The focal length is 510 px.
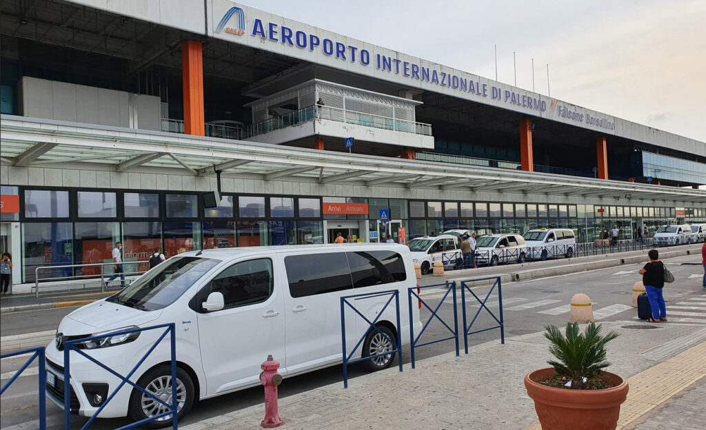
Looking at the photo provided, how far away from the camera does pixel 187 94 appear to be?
27.0 m

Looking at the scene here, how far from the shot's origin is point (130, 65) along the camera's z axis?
3038 cm

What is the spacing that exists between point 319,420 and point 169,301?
7.41 ft

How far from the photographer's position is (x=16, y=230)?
1895cm

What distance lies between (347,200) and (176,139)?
12.6 metres

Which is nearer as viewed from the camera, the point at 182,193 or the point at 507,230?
the point at 182,193

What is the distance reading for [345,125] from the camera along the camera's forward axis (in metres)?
32.2

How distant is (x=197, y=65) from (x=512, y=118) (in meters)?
31.9

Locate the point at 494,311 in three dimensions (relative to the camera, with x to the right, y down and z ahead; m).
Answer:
(3.83, 2.60, 13.84)

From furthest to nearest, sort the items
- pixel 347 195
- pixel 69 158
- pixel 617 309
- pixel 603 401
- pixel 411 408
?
pixel 347 195 → pixel 69 158 → pixel 617 309 → pixel 411 408 → pixel 603 401

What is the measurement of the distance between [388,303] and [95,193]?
1728 cm

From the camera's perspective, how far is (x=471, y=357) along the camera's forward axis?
26.5 feet

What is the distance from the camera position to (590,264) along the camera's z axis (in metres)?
26.8

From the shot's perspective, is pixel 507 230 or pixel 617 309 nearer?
pixel 617 309

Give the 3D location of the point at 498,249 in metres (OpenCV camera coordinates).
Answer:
(7.84, 1.87, 27.48)

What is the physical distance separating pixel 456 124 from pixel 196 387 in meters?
47.3

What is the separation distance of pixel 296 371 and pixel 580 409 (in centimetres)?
397

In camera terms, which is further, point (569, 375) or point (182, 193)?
point (182, 193)

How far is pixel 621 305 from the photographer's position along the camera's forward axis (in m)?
14.2

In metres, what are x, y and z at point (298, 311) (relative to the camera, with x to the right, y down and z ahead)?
(-0.74, 1.32, 6.95)

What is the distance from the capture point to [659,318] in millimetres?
11234

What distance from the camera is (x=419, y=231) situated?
1335 inches

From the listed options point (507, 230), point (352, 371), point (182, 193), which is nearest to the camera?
point (352, 371)
